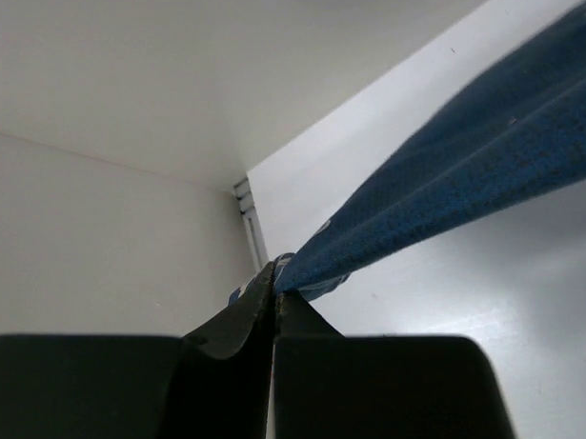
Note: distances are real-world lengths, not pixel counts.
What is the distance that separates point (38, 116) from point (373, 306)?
462 millimetres

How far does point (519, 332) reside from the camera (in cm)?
38.0

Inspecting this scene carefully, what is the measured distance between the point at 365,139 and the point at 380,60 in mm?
104

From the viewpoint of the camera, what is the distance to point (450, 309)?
425 millimetres

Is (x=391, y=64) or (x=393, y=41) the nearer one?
(x=393, y=41)

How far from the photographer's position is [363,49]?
468 mm

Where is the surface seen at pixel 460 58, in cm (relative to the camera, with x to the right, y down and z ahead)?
(20.7, -19.9, 46.3)

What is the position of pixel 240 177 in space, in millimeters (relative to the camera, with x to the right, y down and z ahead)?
(-94, -75, 675)

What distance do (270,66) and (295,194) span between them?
0.203 metres

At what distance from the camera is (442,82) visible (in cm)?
47.3

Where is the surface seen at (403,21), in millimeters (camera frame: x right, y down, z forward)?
(131, -235, 444)

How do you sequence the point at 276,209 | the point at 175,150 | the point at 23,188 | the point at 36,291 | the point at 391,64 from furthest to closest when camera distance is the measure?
the point at 276,209 → the point at 175,150 → the point at 391,64 → the point at 23,188 → the point at 36,291

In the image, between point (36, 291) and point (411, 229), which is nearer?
point (411, 229)

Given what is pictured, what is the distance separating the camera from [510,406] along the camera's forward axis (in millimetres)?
375

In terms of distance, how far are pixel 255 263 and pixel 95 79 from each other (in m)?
0.369

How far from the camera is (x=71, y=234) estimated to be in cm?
44.8

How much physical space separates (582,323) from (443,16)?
0.372m

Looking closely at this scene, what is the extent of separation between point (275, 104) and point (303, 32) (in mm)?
116

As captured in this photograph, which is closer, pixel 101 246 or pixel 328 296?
pixel 101 246

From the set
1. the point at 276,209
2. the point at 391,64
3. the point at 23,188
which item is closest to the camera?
the point at 23,188

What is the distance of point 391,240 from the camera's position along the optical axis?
0.122 meters

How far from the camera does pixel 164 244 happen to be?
54.8cm

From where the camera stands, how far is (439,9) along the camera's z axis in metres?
0.443
